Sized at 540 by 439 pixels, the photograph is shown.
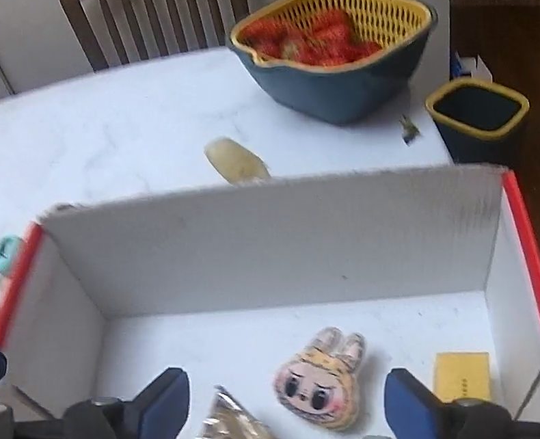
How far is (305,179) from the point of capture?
0.887 ft

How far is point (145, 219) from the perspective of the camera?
0.294 m

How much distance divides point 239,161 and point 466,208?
8.88 inches

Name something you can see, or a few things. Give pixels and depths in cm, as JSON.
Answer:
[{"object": "rabbit charm", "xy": [324, 380], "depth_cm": 27.1}, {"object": "box", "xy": [273, 244], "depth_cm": 30.3}, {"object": "yellow carton", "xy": [463, 374], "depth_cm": 25.2}]

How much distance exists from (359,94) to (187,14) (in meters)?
0.941

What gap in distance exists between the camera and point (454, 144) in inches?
47.74

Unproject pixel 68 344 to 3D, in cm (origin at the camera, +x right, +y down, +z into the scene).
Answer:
(-13.4, 8.0, 31.1)

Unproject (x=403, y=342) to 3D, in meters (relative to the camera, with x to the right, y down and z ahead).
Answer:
(0.085, 0.078, 0.309)

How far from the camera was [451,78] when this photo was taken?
1.473 metres

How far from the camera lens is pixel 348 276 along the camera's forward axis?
319 millimetres

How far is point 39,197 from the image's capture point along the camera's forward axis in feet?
1.641

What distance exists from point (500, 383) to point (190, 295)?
210mm

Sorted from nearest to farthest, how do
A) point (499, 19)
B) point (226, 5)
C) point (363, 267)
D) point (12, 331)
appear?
1. point (12, 331)
2. point (363, 267)
3. point (226, 5)
4. point (499, 19)

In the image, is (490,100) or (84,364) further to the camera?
(490,100)

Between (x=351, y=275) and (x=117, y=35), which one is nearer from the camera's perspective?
(x=351, y=275)

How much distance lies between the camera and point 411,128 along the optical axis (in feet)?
1.478

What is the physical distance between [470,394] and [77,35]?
49.21 inches

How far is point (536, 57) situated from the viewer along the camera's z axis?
1.845 metres
